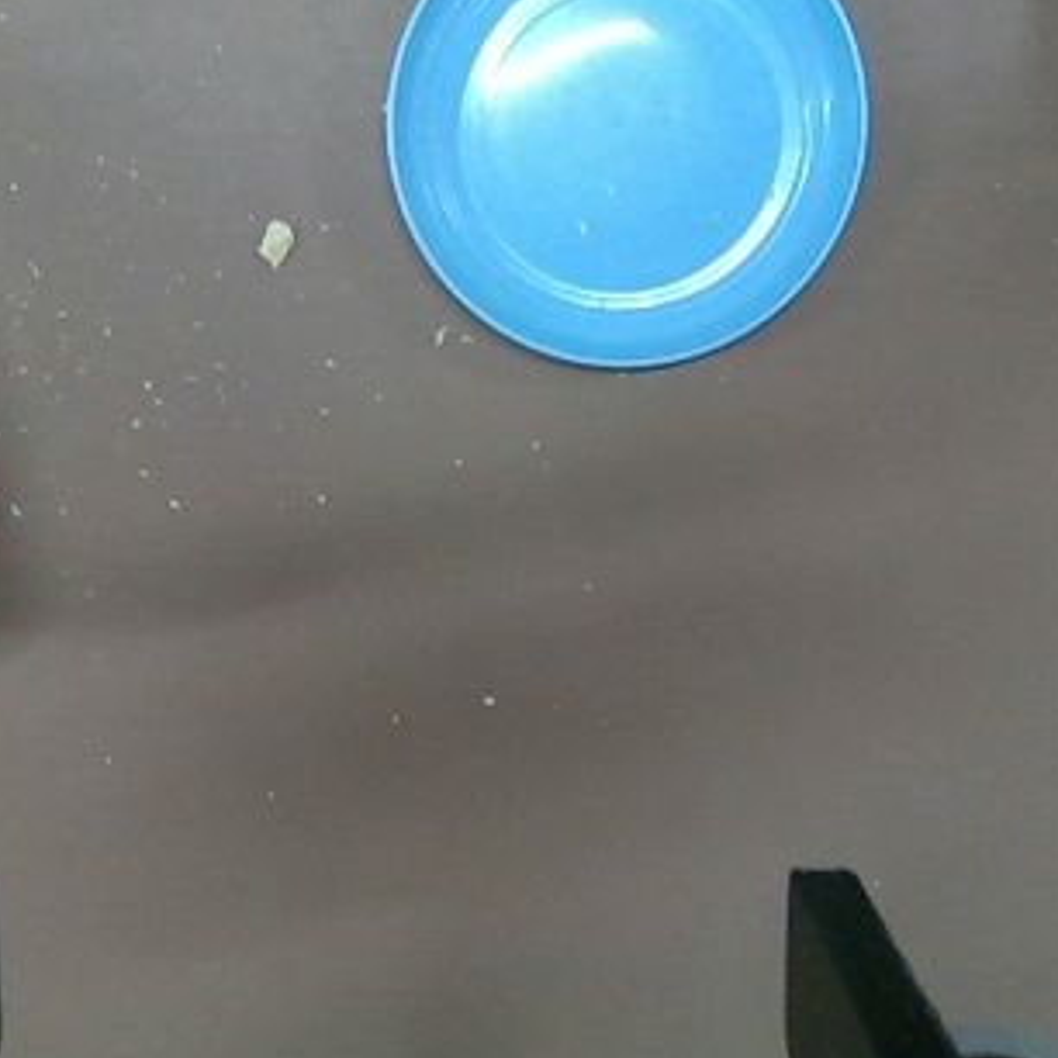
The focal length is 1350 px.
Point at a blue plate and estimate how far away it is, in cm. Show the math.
Location: (627, 108)
Opposite edges: (388, 121), (866, 121)
Size in the image = 866 - 388 = 478 px
True size ≈ 19.8 cm
Depth = focal length × true size / size in the image = 1350 × 19.8 / 478 = 55.9 cm
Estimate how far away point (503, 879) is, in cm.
62.2
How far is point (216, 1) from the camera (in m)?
0.562
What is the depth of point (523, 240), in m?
0.570
